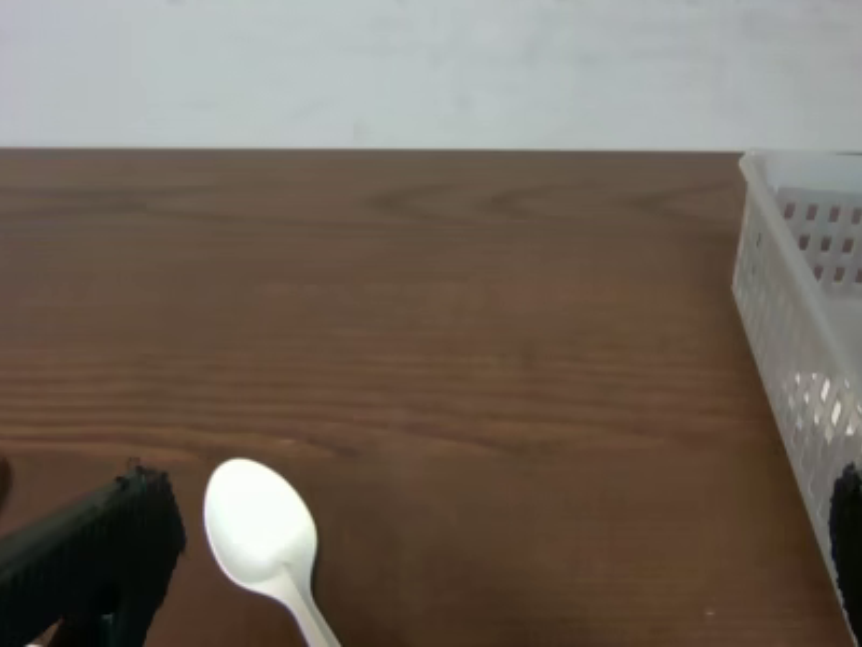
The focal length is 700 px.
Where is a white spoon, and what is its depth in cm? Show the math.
Pixel: (259, 525)
Opposite edges: (221, 565), (314, 547)
Apparent size = √((314 − 221)² + (565 − 547)²) = 95 px
Physical size ≈ 3.4 cm
Depth = focal length × physical size ÷ apparent size = 700 × 3.4 ÷ 95 = 25.1 cm
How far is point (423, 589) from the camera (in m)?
0.264
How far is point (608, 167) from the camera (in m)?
0.596
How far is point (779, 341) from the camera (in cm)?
35.1
